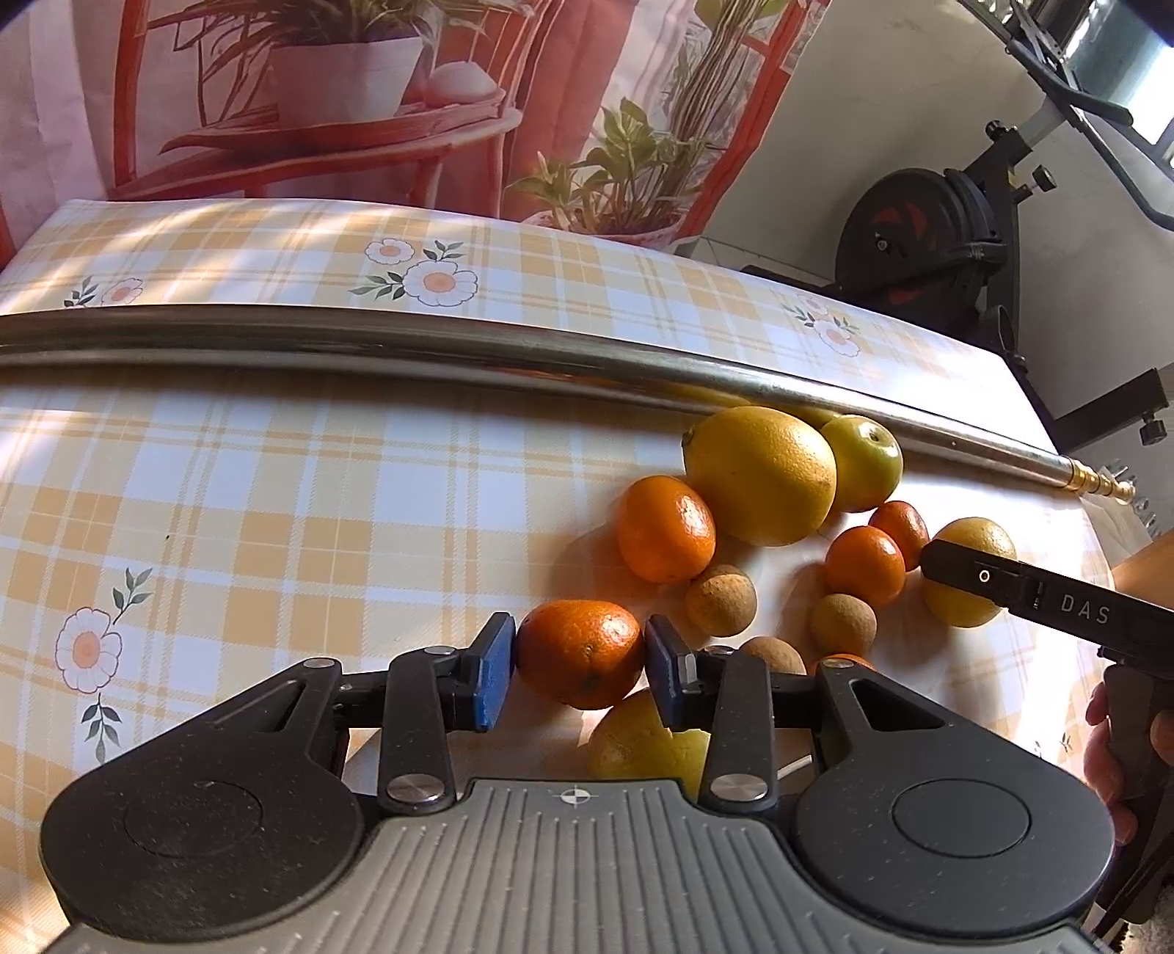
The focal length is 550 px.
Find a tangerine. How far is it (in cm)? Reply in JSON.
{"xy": [580, 650], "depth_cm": 13.6}
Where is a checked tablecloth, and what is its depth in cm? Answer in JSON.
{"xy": [294, 500], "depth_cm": 18.1}
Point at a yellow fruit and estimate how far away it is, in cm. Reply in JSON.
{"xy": [639, 742], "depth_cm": 13.6}
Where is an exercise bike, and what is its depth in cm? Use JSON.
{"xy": [932, 235], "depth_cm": 89.7}
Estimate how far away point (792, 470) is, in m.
0.189
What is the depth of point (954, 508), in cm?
28.9
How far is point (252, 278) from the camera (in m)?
0.229
